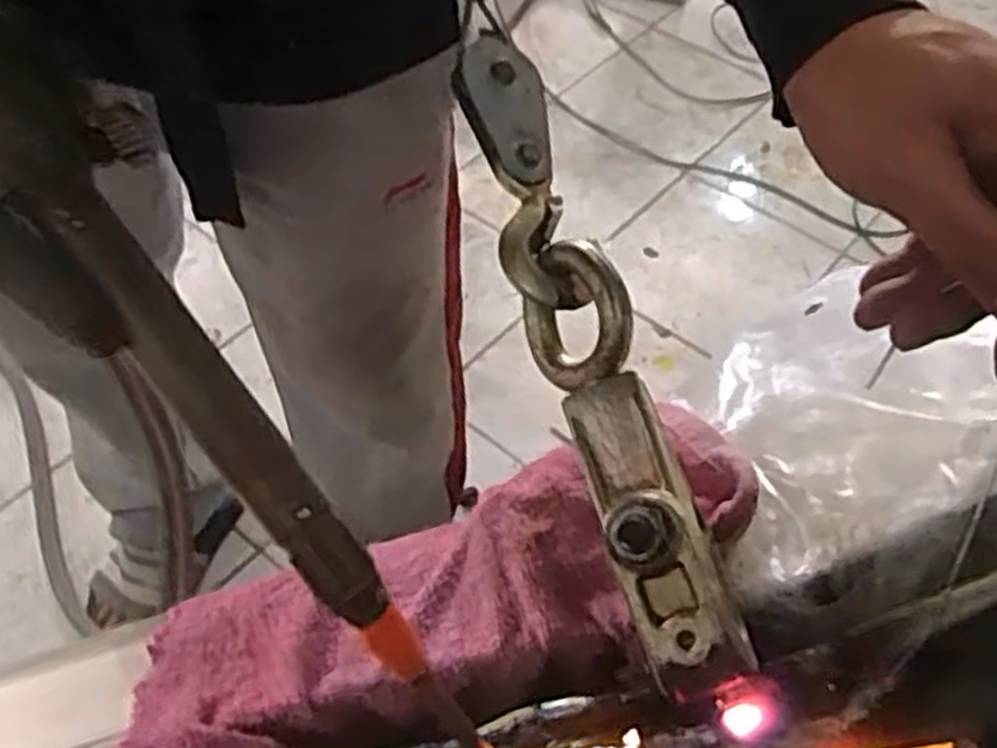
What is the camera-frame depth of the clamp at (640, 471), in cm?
40.3
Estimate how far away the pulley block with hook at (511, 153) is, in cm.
46.1
